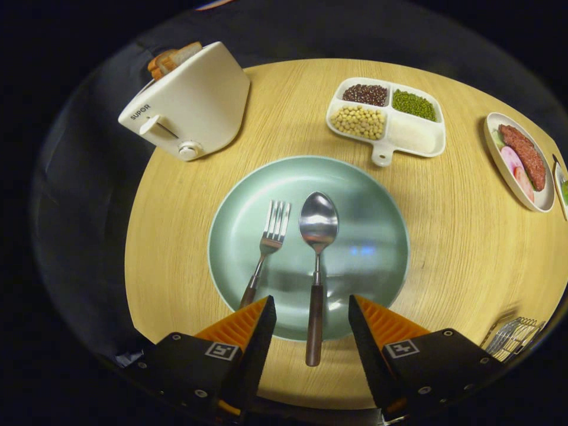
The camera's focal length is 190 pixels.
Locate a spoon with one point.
(318, 246)

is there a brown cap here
no

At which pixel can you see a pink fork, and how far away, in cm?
There isn't a pink fork in this view.

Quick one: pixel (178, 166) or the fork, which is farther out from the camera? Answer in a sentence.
Pixel (178, 166) is further away.

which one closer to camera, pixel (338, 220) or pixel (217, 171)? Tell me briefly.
Going with pixel (338, 220).

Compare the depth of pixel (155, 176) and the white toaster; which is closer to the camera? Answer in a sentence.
That would be the white toaster.

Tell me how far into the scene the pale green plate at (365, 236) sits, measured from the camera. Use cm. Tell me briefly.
Approximately 17.9 centimeters.

